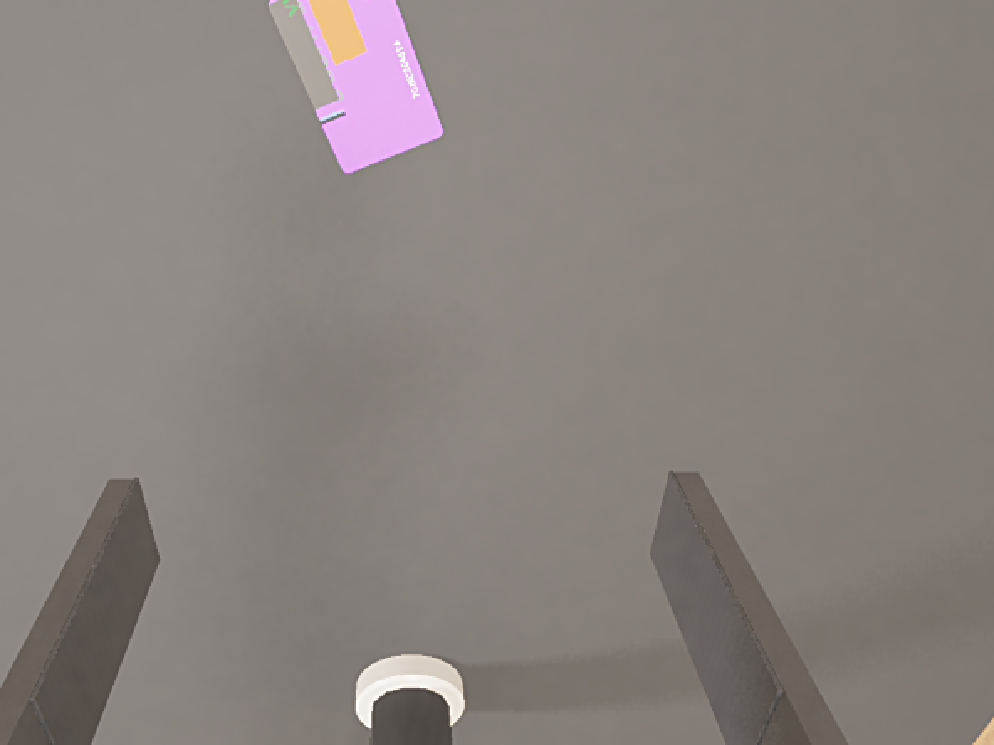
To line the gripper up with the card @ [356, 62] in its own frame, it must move 2.5 cm up.
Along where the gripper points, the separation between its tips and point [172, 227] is 27.2 cm.
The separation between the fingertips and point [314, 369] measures 31.8 cm.
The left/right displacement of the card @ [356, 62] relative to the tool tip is 2.0 cm to the left.
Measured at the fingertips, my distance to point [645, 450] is 39.0 cm.
